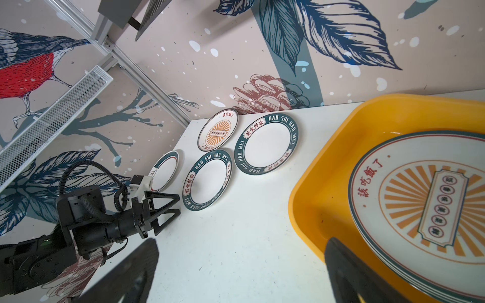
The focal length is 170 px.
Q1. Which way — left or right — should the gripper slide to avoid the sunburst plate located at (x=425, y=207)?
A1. left

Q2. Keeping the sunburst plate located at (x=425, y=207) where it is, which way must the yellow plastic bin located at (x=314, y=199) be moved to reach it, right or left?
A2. right

